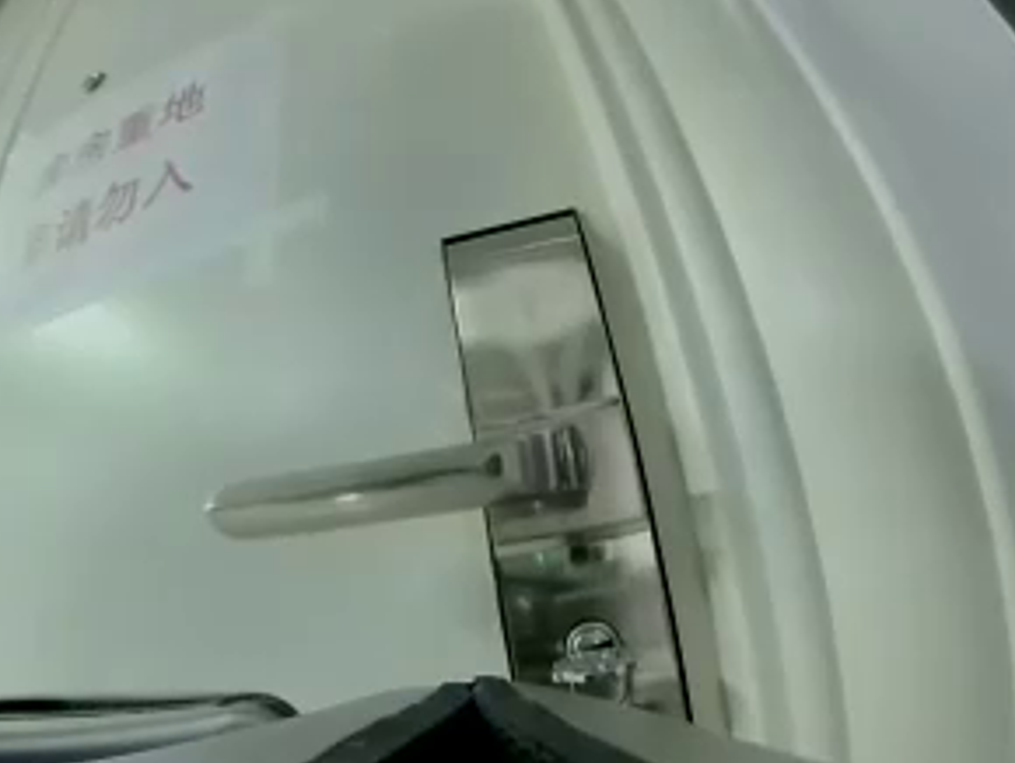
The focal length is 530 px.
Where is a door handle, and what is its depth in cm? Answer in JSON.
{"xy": [537, 463], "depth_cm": 16.3}
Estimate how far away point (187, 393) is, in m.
0.279
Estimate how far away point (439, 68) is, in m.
0.296
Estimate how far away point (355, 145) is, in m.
0.294
